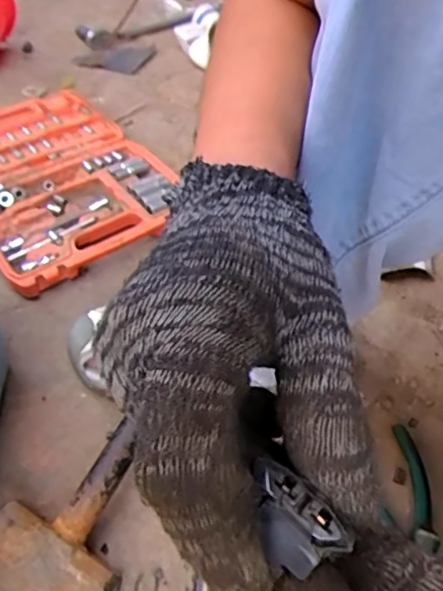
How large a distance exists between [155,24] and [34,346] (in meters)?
0.854

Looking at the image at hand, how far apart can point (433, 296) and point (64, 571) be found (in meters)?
0.453

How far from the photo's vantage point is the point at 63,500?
48.9cm

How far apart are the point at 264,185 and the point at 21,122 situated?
769 mm

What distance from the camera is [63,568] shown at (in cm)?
41.2

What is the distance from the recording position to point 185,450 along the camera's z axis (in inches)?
5.87

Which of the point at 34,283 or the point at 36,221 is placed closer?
the point at 34,283

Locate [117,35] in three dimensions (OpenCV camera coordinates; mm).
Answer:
(-210, -523, 1132)

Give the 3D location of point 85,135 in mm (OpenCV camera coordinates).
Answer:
(-199, -236, 836)

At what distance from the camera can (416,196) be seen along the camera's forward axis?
0.282 meters

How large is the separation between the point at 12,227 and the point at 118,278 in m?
0.156

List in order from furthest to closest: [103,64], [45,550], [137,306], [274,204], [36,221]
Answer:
[103,64] → [36,221] → [45,550] → [274,204] → [137,306]

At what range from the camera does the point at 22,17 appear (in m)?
1.122

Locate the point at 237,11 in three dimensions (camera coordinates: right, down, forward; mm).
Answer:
(9, -168, 331)

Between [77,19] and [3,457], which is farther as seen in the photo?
[77,19]

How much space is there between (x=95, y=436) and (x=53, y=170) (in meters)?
0.400

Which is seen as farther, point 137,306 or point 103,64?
point 103,64

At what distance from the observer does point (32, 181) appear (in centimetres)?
75.0

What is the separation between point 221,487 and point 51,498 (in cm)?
38.2

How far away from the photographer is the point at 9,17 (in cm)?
108.4

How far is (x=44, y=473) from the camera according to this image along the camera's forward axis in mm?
500

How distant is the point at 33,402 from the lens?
1.812ft

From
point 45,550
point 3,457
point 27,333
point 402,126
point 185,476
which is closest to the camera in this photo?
point 185,476
